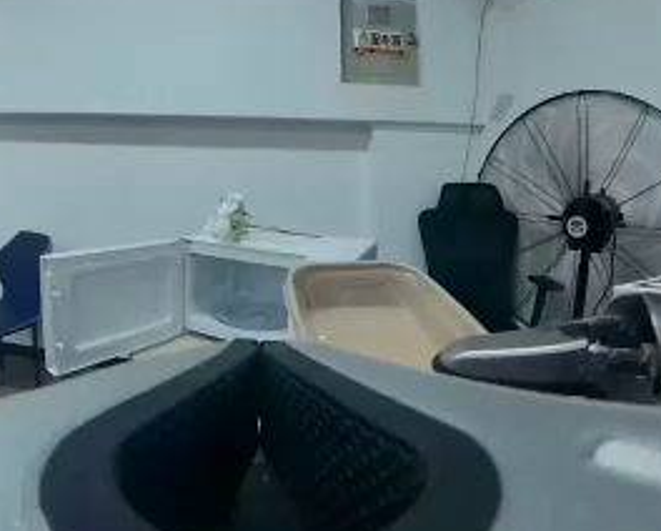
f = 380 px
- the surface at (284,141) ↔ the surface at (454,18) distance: 1.24 m
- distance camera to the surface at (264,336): 0.91 m
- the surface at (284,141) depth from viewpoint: 1.94 m
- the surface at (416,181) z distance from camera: 2.07 m
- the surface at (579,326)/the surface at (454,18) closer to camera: The surface at (579,326)
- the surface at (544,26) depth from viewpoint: 1.54 m
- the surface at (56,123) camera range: 1.62 m
